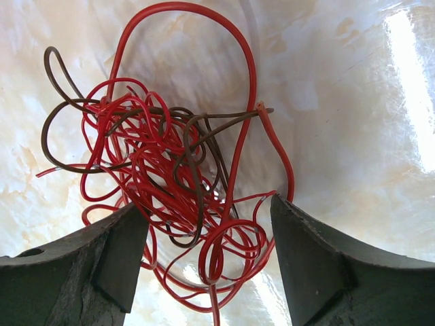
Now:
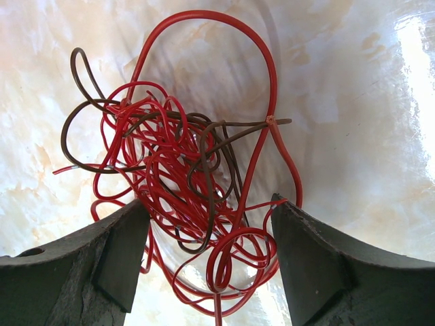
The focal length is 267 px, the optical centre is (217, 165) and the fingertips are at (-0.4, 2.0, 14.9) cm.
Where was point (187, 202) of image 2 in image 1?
[176, 196]
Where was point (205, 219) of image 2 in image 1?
[195, 212]
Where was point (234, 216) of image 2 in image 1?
[223, 208]
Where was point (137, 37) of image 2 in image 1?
[117, 31]
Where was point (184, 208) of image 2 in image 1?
[173, 203]
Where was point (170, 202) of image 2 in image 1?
[159, 197]
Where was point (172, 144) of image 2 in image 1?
[157, 139]
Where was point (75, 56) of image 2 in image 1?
[48, 55]
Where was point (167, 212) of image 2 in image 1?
[157, 208]
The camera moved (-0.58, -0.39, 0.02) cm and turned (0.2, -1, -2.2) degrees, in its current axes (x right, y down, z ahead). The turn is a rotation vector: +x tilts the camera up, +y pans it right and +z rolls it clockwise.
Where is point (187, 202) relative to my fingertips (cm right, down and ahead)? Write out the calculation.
Same point in image 1: (176, 196)
Lens distortion: small
Corrected for the turn = (176, 196) rotated by (-0.2, 1, 2.2) degrees = (180, 195)
Parallax in x = 180 − 187 = -7 px, too small to triangulate
Depth ≈ 14.8 cm
Right of the camera = (x − centre x) × depth / focal length = (187 − 217) × 14.8 / 267 = -1.7 cm
Down from the camera = (y − centre y) × depth / focal length = (202 − 165) × 14.8 / 267 = 2.1 cm
From the fingertips = (right, down, depth) − fingertips = (-1.7, 2.1, 14.8) − (-0.4, 2.0, 14.9) = (-1.3, 0.1, -0.1) cm
Would the fingertips close on that exact spot? yes
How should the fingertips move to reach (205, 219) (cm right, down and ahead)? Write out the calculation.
Same point in image 1: (195, 212)
Lens distortion: small
Corrected for the turn = (195, 212) rotated by (-0.2, 1, 2.2) degrees = (198, 212)
Parallax in x = 198 − 205 = -7 px, too small to triangulate
Depth ≈ 14.5 cm
Right of the camera = (x − centre x) × depth / focal length = (205 − 217) × 14.5 / 267 = -0.7 cm
Down from the camera = (y − centre y) × depth / focal length = (219 − 165) × 14.5 / 267 = 2.9 cm
From the fingertips = (right, down, depth) − fingertips = (-0.7, 2.9, 14.5) − (-0.4, 2.0, 14.9) = (-0.3, 0.9, -0.4) cm
Would the fingertips close on that exact spot? yes
